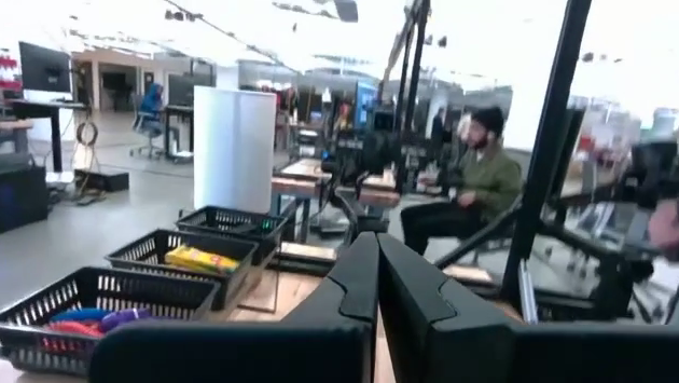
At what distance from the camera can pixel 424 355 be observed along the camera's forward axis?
2.48 inches

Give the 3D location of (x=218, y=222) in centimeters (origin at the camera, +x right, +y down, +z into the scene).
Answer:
(-24.1, 6.2, 69.7)

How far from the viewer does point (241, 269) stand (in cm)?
47.7

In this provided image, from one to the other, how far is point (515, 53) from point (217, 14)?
99.33 inches

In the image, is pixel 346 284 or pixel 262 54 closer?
pixel 346 284

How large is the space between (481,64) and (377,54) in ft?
2.932

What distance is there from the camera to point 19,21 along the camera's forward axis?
3.088 metres

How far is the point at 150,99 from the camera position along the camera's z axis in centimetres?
386.5

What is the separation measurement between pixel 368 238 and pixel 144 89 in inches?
175.93

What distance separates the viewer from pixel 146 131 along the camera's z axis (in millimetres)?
4031

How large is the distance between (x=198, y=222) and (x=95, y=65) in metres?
4.130

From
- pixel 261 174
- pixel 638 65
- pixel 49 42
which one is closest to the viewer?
pixel 261 174

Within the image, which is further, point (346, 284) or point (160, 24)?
point (160, 24)

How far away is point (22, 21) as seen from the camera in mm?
3105

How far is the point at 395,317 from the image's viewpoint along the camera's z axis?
0.271 feet

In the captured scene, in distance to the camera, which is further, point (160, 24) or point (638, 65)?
point (160, 24)

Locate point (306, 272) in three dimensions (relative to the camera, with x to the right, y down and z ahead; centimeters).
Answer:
(-7.2, 17.7, 76.7)

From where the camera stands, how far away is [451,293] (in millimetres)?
68

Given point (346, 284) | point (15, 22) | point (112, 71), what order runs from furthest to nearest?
1. point (112, 71)
2. point (15, 22)
3. point (346, 284)

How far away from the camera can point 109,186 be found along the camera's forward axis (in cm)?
340.5

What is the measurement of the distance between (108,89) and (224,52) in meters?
1.592

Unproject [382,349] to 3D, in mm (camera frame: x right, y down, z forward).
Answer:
(69, 257, 565)

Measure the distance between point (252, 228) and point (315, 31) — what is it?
2658 mm
